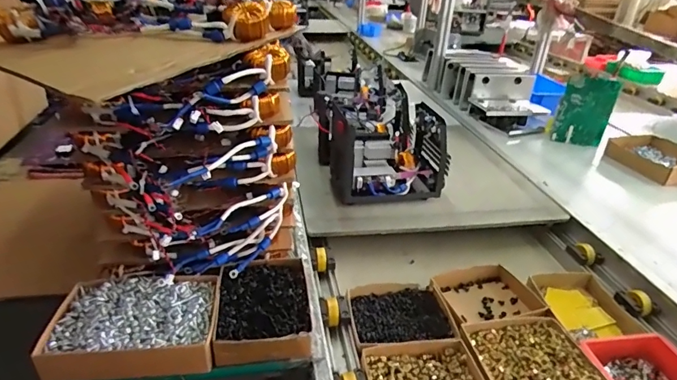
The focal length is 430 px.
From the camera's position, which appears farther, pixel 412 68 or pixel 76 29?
pixel 412 68

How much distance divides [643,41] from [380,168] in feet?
3.437

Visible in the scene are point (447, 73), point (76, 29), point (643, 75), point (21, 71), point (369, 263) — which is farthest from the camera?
point (643, 75)

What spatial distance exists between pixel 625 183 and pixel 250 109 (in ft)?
3.713

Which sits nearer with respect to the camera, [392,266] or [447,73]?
[392,266]

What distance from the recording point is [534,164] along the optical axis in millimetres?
1272

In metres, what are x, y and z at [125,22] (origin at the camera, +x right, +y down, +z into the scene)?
(-0.315, -0.248, 0.648)

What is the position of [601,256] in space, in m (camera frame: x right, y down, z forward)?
(0.548, 0.138, 0.901)

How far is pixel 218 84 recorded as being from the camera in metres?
0.569

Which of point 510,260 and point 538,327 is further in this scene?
point 510,260

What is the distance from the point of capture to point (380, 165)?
1.026m

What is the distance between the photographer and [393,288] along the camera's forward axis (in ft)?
2.653

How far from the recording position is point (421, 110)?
1.029 m

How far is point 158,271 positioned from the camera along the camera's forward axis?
2.250 feet

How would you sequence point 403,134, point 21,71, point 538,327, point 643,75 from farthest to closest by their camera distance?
1. point 643,75
2. point 403,134
3. point 538,327
4. point 21,71

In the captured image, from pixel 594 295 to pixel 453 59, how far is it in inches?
42.56

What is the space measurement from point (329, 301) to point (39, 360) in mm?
404

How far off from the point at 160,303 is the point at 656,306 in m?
0.841

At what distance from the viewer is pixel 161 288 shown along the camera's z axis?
0.642 meters

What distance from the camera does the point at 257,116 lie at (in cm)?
62.1

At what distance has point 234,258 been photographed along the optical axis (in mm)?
702

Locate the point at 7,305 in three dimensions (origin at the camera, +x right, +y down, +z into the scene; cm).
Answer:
(-51.6, 18.0, 67.3)

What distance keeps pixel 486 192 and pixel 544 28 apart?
110.5cm
